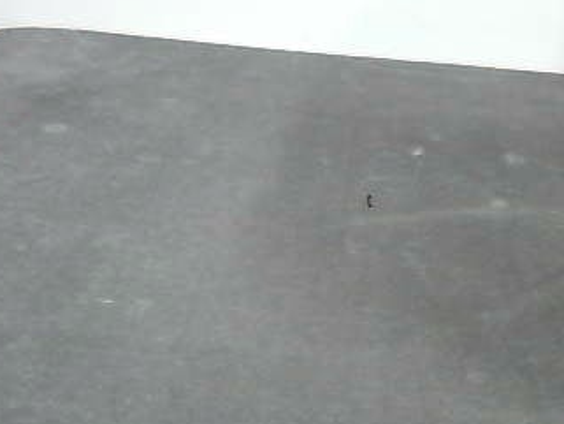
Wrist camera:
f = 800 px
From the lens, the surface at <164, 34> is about 71.3 cm away.
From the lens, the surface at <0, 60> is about 65.5 cm away.
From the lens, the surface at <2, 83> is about 60.9 cm away.
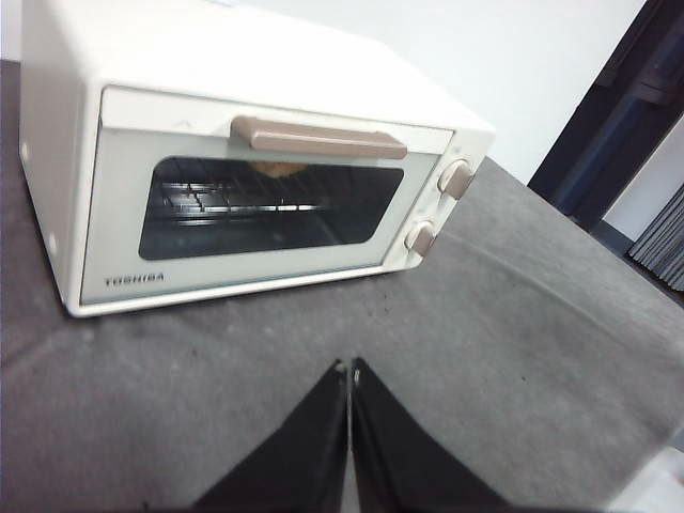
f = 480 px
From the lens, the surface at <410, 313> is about 54.3 cm away.
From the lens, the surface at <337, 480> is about 9.8 cm away.
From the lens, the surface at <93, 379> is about 33.7 cm away.
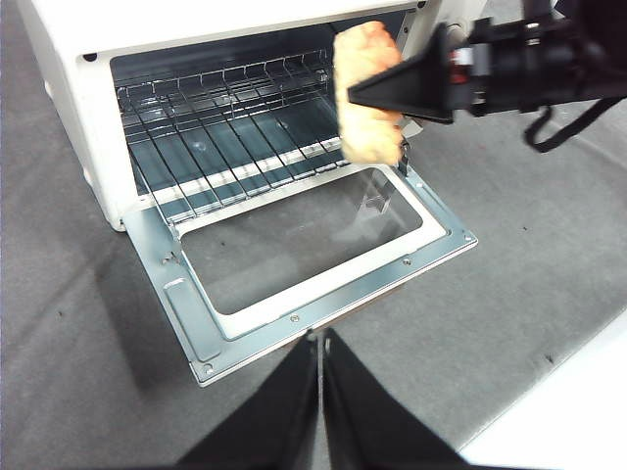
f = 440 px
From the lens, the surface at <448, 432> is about 36.8 cm away.
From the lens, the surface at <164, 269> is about 35.6 cm away.
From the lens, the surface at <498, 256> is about 49.1 cm away.
